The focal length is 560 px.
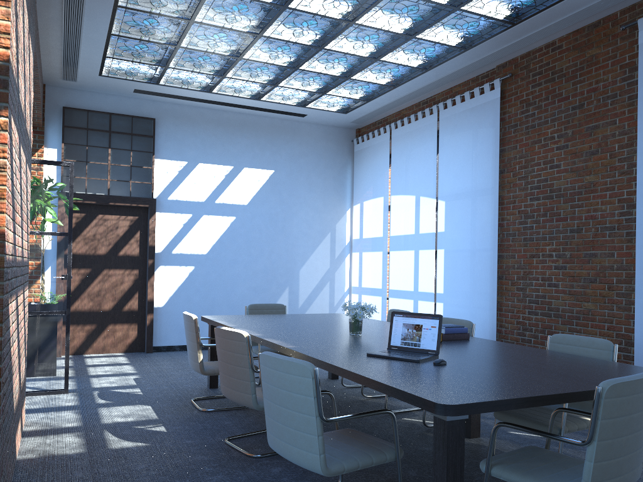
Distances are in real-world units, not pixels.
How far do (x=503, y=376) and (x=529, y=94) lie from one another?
182 inches

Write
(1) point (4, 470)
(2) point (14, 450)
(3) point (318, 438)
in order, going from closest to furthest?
(3) point (318, 438) → (1) point (4, 470) → (2) point (14, 450)

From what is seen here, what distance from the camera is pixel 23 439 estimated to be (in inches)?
171

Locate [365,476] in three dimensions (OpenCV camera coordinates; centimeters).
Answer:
(29, 142, 372)

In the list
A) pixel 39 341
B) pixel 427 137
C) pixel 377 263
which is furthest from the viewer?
pixel 377 263

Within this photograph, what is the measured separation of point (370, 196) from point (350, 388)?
4226 millimetres

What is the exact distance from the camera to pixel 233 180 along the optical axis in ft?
30.9

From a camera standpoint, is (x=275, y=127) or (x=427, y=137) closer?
(x=427, y=137)

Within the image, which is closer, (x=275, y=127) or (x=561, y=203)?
(x=561, y=203)

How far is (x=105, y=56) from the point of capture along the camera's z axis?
23.0ft

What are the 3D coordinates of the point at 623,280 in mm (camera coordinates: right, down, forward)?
(2933, 166, 5410)

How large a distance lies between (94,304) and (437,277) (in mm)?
5182

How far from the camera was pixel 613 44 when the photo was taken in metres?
5.57

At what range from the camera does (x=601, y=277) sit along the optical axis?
5.63 meters

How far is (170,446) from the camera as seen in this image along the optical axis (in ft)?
13.9

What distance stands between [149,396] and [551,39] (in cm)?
589

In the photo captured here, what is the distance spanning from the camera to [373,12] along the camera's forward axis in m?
5.71

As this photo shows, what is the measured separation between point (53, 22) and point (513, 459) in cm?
621

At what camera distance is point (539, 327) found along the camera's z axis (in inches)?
250

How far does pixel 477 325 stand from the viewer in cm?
716

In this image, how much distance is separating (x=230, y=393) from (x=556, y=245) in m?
4.00

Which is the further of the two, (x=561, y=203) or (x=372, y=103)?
(x=372, y=103)

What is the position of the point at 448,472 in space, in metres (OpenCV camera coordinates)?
(0.56, 0.93, 2.46)
